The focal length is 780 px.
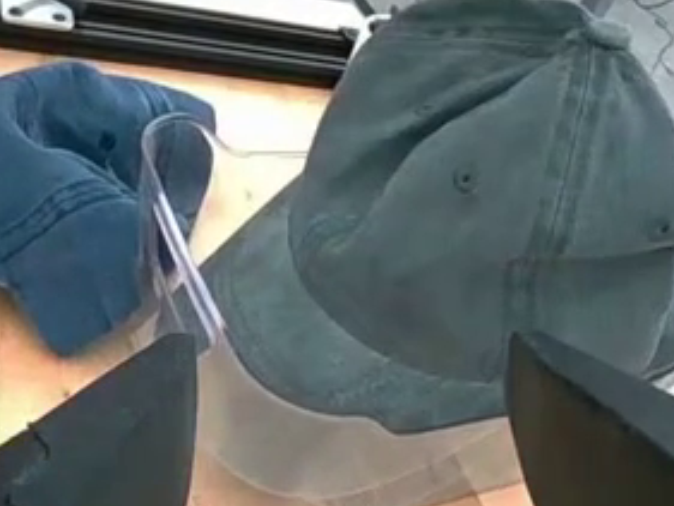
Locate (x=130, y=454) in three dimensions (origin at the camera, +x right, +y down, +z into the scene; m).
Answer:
(-0.020, 0.019, 0.073)

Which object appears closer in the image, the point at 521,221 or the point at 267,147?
the point at 521,221

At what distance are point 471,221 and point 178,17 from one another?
38.0cm

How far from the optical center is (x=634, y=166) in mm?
306

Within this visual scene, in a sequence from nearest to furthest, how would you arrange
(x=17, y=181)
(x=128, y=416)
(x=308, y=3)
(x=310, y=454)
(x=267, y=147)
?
(x=128, y=416), (x=310, y=454), (x=17, y=181), (x=267, y=147), (x=308, y=3)

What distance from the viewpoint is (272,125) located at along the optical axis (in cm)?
57.0

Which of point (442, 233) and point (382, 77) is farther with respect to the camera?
point (382, 77)

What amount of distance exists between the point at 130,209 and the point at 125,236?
0.043ft

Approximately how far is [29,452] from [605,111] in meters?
0.274

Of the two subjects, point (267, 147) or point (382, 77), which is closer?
point (382, 77)

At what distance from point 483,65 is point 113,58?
1.082ft

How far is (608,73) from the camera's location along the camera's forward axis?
299 mm

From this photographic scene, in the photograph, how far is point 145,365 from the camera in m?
0.090

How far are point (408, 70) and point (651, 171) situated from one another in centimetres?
10.7

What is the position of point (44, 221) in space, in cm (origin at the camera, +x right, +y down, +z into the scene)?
(-13.0, -1.4, 33.4)

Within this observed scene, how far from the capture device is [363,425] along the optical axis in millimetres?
283

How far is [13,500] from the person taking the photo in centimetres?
6.0

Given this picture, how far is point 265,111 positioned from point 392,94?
0.249m

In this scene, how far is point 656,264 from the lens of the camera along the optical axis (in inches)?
12.38

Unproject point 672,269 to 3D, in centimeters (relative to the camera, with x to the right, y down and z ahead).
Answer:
(13.1, 0.6, 31.7)

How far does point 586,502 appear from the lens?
0.085 meters

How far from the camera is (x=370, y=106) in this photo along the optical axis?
35.6 cm

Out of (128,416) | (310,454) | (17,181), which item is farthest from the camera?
(17,181)
